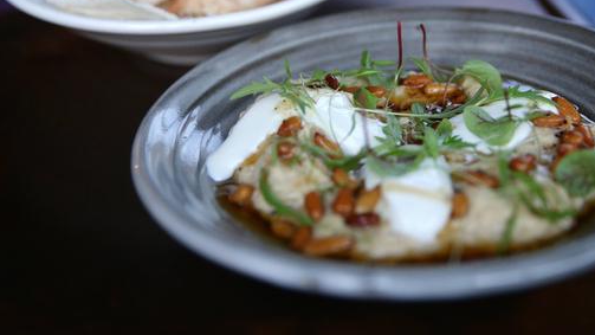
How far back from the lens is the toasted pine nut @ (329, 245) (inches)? 15.7 inches
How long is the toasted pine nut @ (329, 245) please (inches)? 0.6 inches
